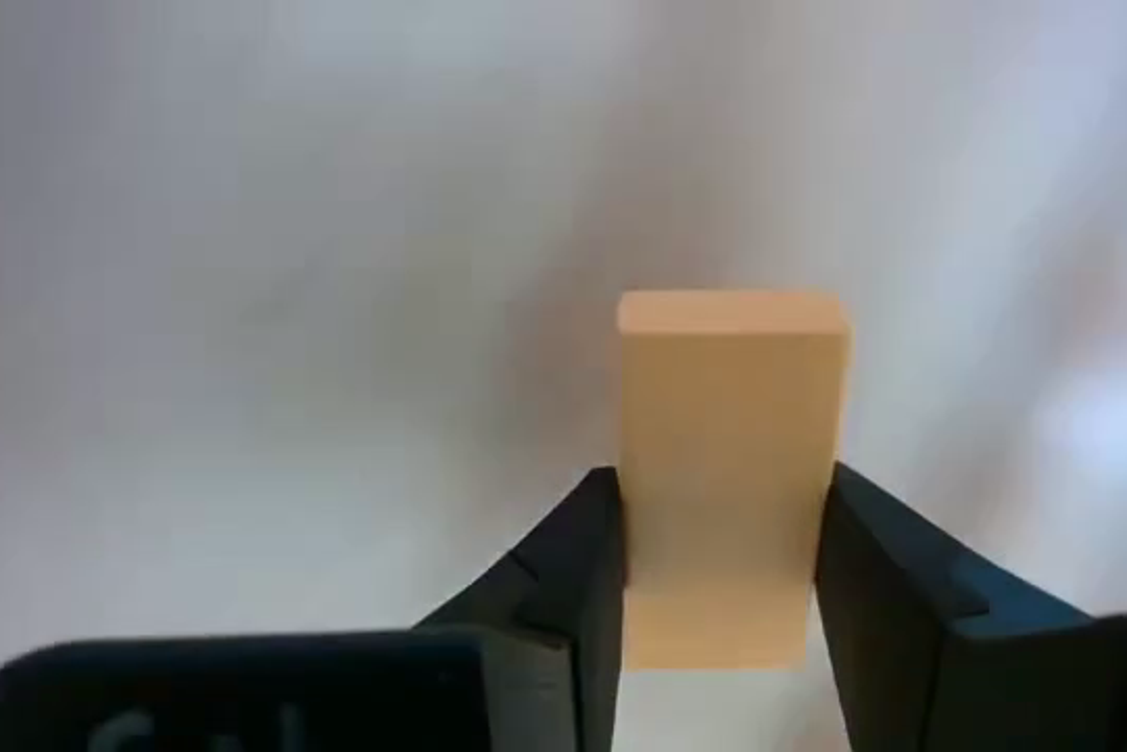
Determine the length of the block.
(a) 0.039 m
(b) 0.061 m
b
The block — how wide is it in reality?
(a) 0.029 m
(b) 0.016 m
a
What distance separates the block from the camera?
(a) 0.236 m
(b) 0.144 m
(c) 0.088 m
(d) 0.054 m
c
